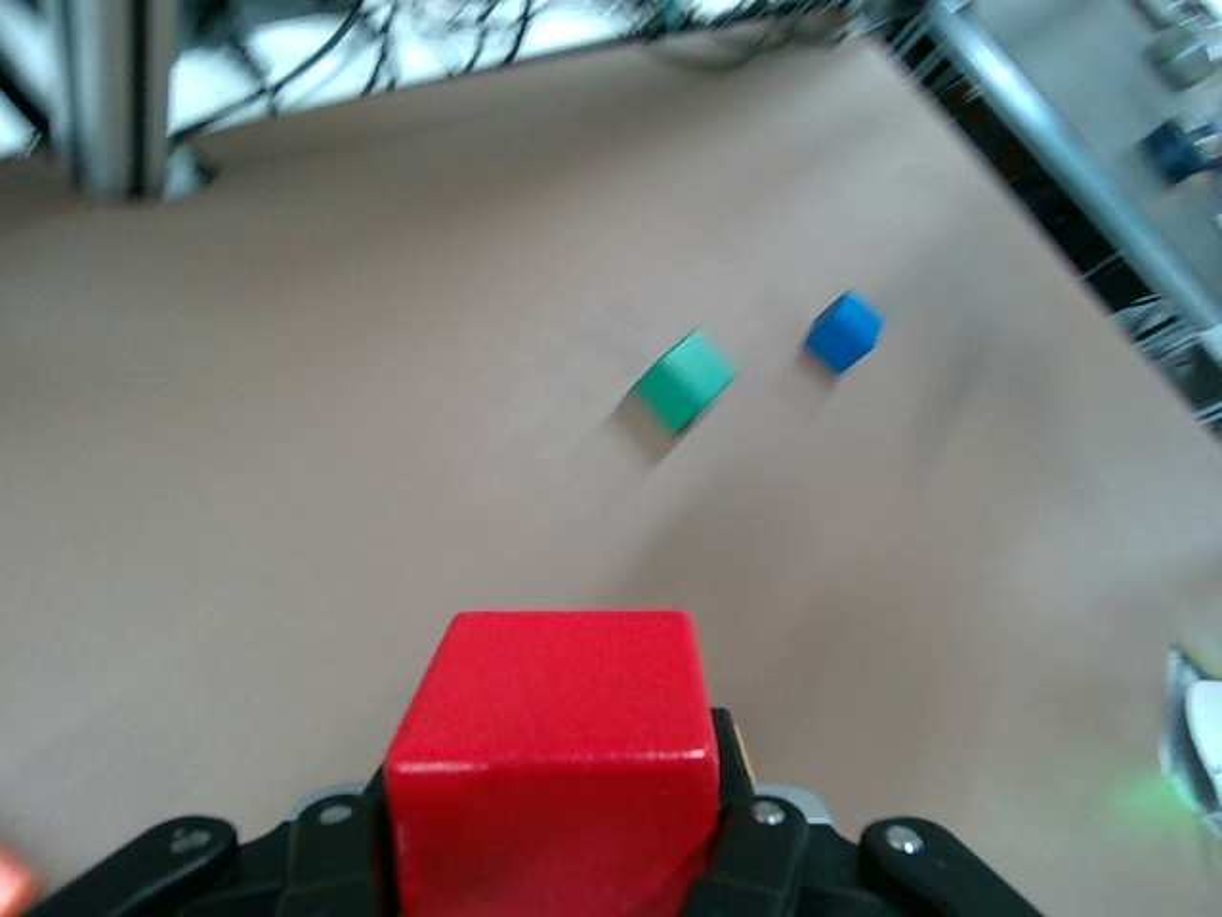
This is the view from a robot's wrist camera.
Question: Which has the lower depth value, the blue block seen at 842,335 or the red block seen at 554,753?
A: the blue block
B: the red block
Answer: B

Question: distance the red block seen at 554,753 and the blue block seen at 842,335
A: 0.652 m
B: 1.020 m
C: 0.417 m
Answer: A

Question: I'd like to know the width of the blue block seen at 842,335.
A: 0.065 m
B: 0.035 m
C: 0.122 m
D: 0.018 m
Answer: A

